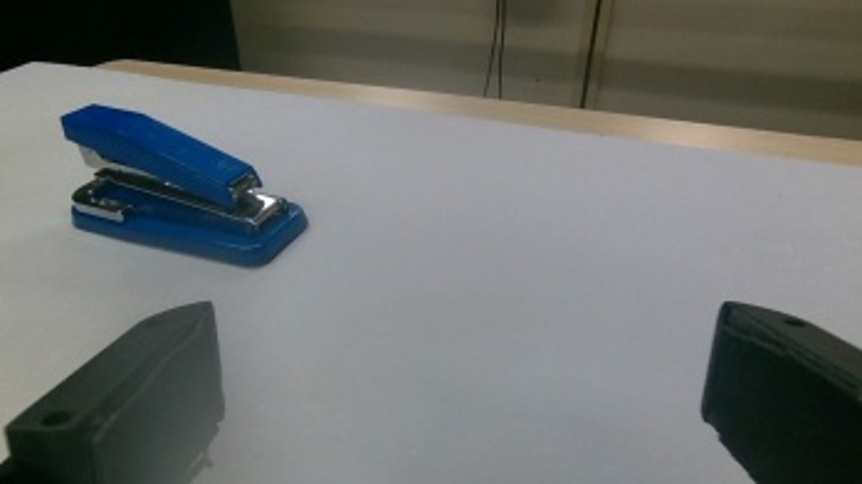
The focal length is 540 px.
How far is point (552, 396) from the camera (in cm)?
19.3
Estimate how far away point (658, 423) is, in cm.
18.2
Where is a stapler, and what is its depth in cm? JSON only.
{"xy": [171, 196], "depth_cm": 27.6}
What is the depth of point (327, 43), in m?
1.542
